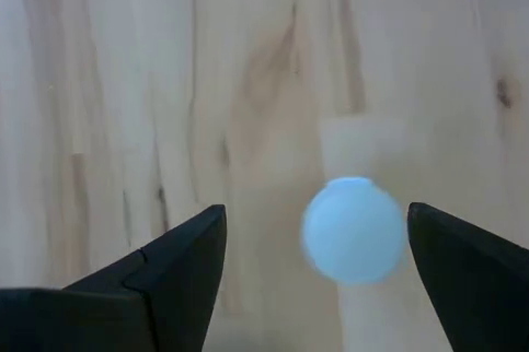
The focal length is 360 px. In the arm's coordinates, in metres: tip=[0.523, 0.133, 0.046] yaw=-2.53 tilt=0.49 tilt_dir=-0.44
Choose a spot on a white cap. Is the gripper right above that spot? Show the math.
White cap: at (355, 230)
Spot straight below the gripper: (316, 220)
Gap right in the picture: about 0.013 m
Gap up in the picture: about -0.001 m
Picture right, in the arm's axes = (cos(yaw), sin(yaw)) = (cos(-2.53), sin(-2.53)) = (-0.819, -0.574)
Picture up, in the arm's axes = (-sin(yaw), cos(yaw)) = (0.574, -0.819)
Move = gap right * picture right + gap up * picture up = 0.013 * (-0.819, -0.574) + (-0.001) * (0.574, -0.819) = (-0.011, -0.007) m
Target = tip + move = (0.523, 0.133) + (-0.011, -0.007) = (0.512, 0.126) m
Distance to move = sqrt((-0.011)^2 + (-0.007)^2) = 0.013 m
Lined up (within 0.02 m)? 0.013 < 0.02, so yes
